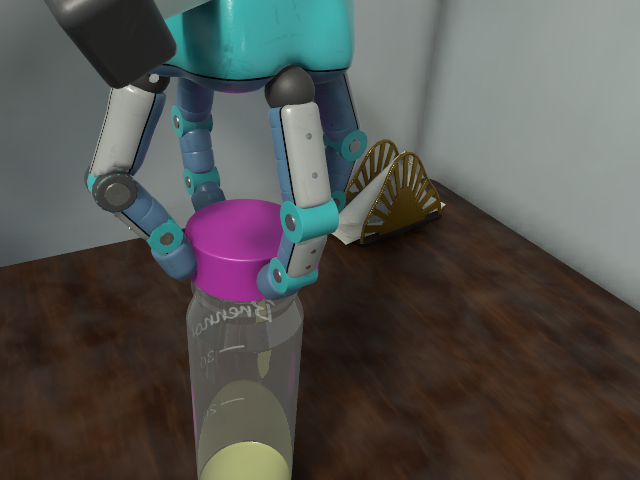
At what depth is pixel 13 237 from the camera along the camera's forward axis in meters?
0.632

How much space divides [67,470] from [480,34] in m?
0.667

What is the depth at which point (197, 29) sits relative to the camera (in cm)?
15.9

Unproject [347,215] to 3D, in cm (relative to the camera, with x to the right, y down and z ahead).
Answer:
(3.4, -3.0, 68.3)

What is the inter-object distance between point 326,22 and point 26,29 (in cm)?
48.4

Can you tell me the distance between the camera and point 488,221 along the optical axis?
749mm

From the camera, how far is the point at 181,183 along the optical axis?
0.704 m

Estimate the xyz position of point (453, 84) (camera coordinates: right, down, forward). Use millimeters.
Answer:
(189, -220, 782)

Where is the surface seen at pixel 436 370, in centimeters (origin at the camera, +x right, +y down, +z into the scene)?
(10.7, 11.9, 50.6)

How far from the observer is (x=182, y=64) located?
0.167 metres

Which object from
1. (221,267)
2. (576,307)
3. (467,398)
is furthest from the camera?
(576,307)

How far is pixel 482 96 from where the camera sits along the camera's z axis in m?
0.740

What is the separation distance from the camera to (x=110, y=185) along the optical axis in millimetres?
190

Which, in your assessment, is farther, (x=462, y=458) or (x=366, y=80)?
(x=366, y=80)

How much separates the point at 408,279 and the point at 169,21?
49.5cm

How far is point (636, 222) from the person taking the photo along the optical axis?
1.937ft

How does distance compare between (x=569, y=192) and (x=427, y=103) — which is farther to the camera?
(x=427, y=103)

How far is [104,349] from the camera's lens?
0.501 metres

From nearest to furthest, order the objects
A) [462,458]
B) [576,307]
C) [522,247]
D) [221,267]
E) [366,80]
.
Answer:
1. [221,267]
2. [462,458]
3. [576,307]
4. [522,247]
5. [366,80]

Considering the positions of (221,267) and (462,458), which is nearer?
(221,267)

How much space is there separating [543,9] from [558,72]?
7.4cm

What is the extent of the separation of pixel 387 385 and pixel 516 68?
17.04 inches

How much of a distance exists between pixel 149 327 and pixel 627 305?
1.668 feet
